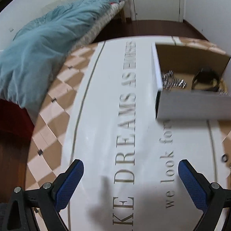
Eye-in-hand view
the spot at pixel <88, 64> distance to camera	29.8 centimetres
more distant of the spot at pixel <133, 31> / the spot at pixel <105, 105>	the spot at pixel <133, 31>
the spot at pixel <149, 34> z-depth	122.6 centimetres
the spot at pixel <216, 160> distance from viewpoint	12.2 centimetres
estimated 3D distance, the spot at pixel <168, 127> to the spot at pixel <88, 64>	25.3 centimetres
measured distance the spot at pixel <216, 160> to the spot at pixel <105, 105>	20.7 centimetres
